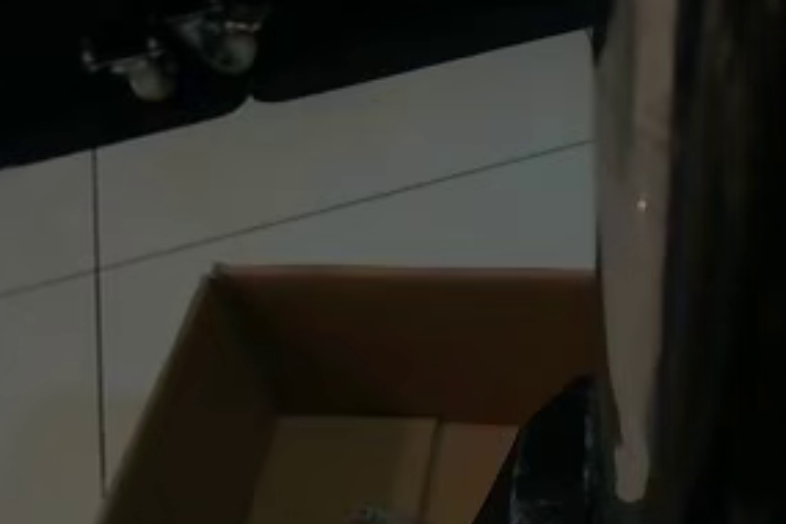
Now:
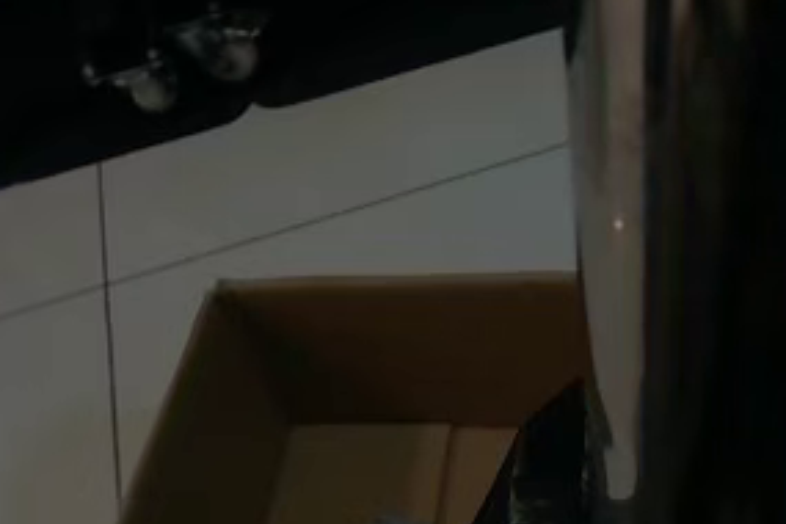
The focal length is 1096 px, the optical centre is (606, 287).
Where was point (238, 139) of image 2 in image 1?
[235, 131]
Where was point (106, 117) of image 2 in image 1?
[103, 104]
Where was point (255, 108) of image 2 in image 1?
[252, 102]
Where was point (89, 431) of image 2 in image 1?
[75, 414]
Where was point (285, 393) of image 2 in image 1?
[275, 381]
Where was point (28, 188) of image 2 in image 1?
[22, 172]
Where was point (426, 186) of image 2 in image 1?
[420, 184]
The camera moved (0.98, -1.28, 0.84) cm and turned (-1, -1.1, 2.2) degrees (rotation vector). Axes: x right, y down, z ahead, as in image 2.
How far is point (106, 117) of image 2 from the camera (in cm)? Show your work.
Same point in image 1: (103, 104)
Lens distortion: small
Without the rotation = (103, 104) rotated by (1, 1.1, -2.2) degrees = (120, 105)
Disparity in x = 120 - 106 = 14 px
Pixels from centre = 120 - 606 = -486 px
Depth = (focal length × move right - pixels from centre × move ahead) / disparity = (1096 × 0.98 - (-486) × 0.84) / 14 = (1074.08 - (-408.24)) / 14 = 1482.32 / 14 = 105.9 cm
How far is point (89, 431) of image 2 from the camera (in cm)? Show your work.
Same point in image 1: (75, 414)
Lens distortion: small
Without the rotation = (75, 414) rotated by (1, 1.1, -2.2) degrees = (107, 413)
Disparity in x = 107 - 89 = 18 px
Pixels from centre = 107 - 606 = -499 px
Depth = (focal length × move right - pixels from centre × move ahead) / disparity = (1096 × 0.98 - (-499) × 0.84) / 18 = (1074.08 - (-419.16)) / 18 = 1493.24 / 18 = 83.0 cm
